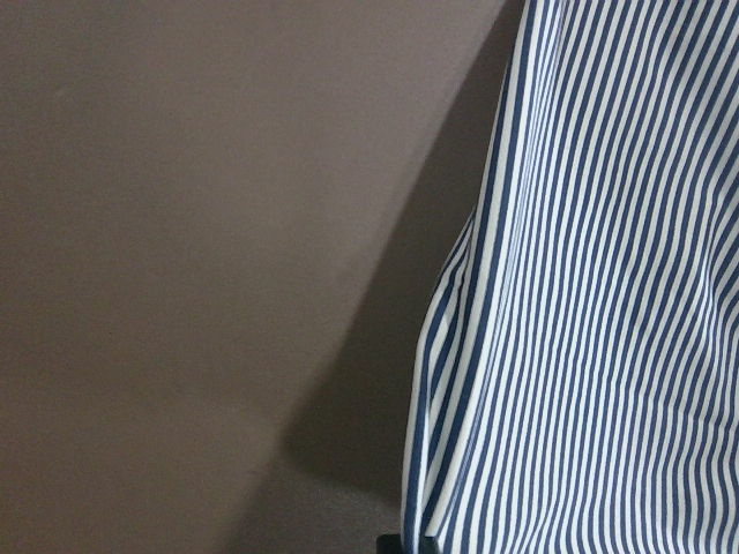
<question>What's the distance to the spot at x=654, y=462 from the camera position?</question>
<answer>Approx. 0.239 meters</answer>
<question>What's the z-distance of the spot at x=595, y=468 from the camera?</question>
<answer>Approx. 0.232 meters</answer>
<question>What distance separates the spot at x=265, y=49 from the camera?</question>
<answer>Approx. 0.222 meters</answer>
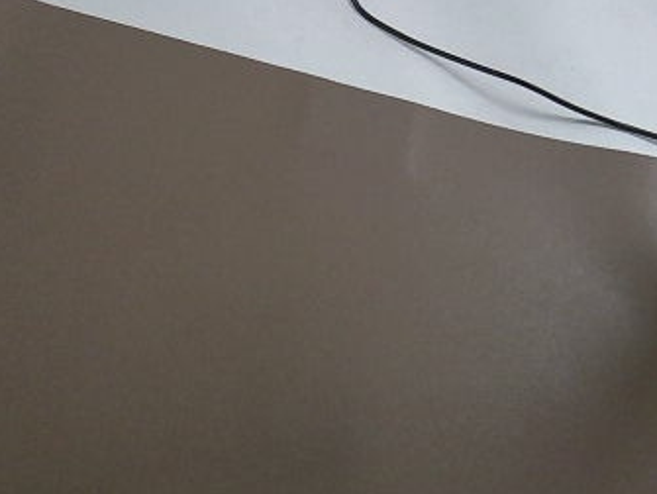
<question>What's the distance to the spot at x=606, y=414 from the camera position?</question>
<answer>Approx. 0.279 meters</answer>
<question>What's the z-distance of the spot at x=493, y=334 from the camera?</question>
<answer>Approx. 0.287 meters</answer>
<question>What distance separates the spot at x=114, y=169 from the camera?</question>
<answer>Approx. 0.295 meters</answer>
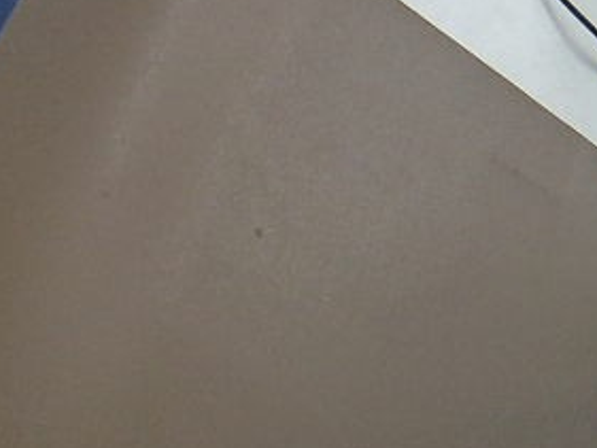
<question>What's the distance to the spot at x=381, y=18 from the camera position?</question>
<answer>Approx. 0.397 meters</answer>
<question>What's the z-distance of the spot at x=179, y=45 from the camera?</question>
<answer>Approx. 0.351 meters</answer>
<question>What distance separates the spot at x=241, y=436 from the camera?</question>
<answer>Approx. 0.349 meters</answer>
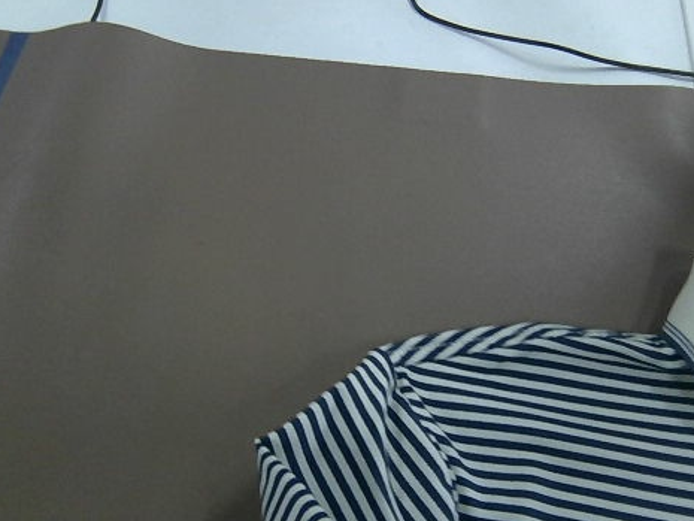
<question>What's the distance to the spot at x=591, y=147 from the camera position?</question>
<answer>Approx. 0.337 meters</answer>
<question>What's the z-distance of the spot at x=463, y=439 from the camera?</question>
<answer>Approx. 0.261 meters</answer>
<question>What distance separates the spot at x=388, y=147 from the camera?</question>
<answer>Approx. 0.333 meters</answer>
